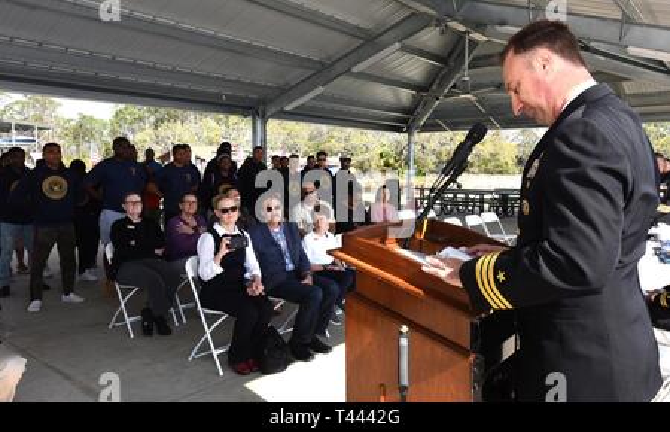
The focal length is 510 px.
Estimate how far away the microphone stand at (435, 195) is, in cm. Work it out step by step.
Edges: (463, 152), (408, 248)
True size across the line of sight ≈ 32.8 cm
Size in pixels = √((463 - 408)² + (248 - 152)²) = 111 px
Depth = focal length · true size / size in pixels = 510 · 32.8 / 111 = 150.7 cm
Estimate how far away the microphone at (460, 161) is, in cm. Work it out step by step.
Edges: (480, 122), (435, 191)
True size across the line of sight ≈ 23.9 cm
Size in pixels = √((480 - 435)² + (191 - 122)²) = 82 px
Depth = focal length · true size / size in pixels = 510 · 23.9 / 82 = 148.6 cm
